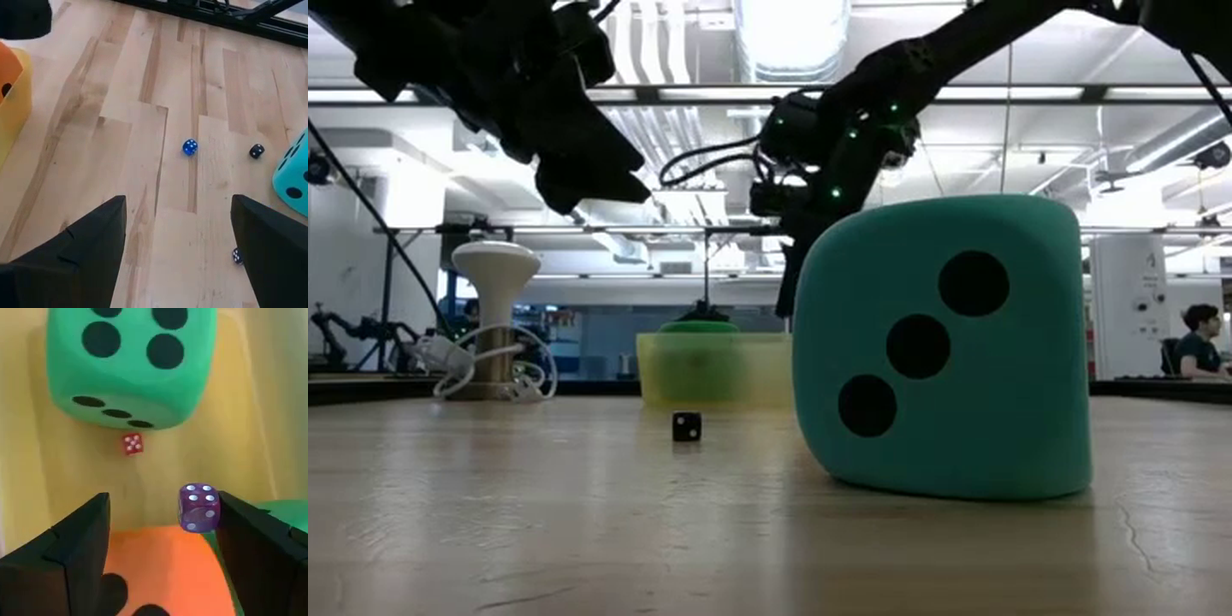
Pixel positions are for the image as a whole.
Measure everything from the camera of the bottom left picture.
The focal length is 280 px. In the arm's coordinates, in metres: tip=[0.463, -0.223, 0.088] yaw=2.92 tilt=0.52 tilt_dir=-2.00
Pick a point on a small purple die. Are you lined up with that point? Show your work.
Small purple die: at (197, 506)
Where the gripper would land: (168, 509)
Offset right in the image ≈ 0.006 m
Offset up in the image ≈ 0.001 m
Image right, in the arm's axes = (cos(yaw), sin(yaw)) = (cos(2.92), sin(2.92)) = (-0.976, 0.220)
Image up, in the arm's axes = (-sin(yaw), cos(yaw)) = (-0.220, -0.976)
Move = offset right × image right + offset up × image up = 0.006 × (-0.976, 0.220) + 0.001 × (-0.220, -0.976) = (-0.006, 0.000) m
Target = tip + move = (0.463, -0.223) + (-0.006, 0.000) = (0.457, -0.223) m
Distance to move = √((-0.006)² + 0.000²) = 0.006 m
Lined up (within 0.02 m)? 0.006 < 0.02, so yes
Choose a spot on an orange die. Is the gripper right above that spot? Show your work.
Orange die: at (163, 573)
Where the gripper would land: (168, 509)
Offset right in the image ≈ -0.001 m
Offset up in the image ≈ -0.026 m
Image right, in the arm's axes = (cos(yaw), sin(yaw)) = (cos(2.92), sin(2.92)) = (-0.976, 0.220)
Image up, in the arm's axes = (-sin(yaw), cos(yaw)) = (-0.220, -0.976)
Move = offset right × image right + offset up × image up = -0.001 × (-0.976, 0.220) + (-0.026) × (-0.220, -0.976) = (0.007, 0.025) m
Target = tip + move = (0.463, -0.223) + (0.007, 0.025) = (0.470, -0.198) m
Distance to move = √(0.007² + 0.025²) = 0.026 m
Lined up (within 0.02 m)? 0.026 ≥ 0.02, so no
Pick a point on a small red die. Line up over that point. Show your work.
Small red die: at (133, 443)
Where the gripper would land: (168, 509)
Offset right in the image ≈ -0.007 m
Offset up in the image ≈ 0.044 m
Image right, in the arm's axes = (cos(yaw), sin(yaw)) = (cos(2.92), sin(2.92)) = (-0.976, 0.220)
Image up, in the arm's axes = (-sin(yaw), cos(yaw)) = (-0.220, -0.976)
Move = offset right × image right + offset up × image up = -0.007 × (-0.976, 0.220) + 0.044 × (-0.220, -0.976) = (-0.003, -0.044) m
Target = tip + move = (0.463, -0.223) + (-0.003, -0.044) = (0.460, -0.267) m
Distance to move = √((-0.003)² + (-0.044)²) = 0.044 m
Lined up before the move (within 0.02 m)? 0.044 ≥ 0.02, so no
